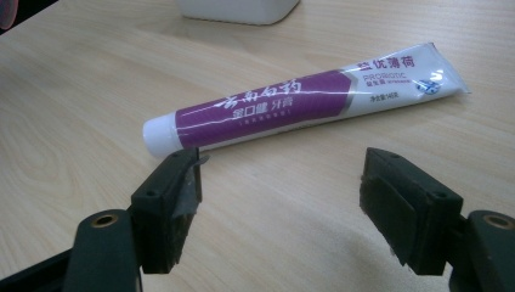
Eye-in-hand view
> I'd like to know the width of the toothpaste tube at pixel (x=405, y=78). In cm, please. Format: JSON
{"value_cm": 3.0}
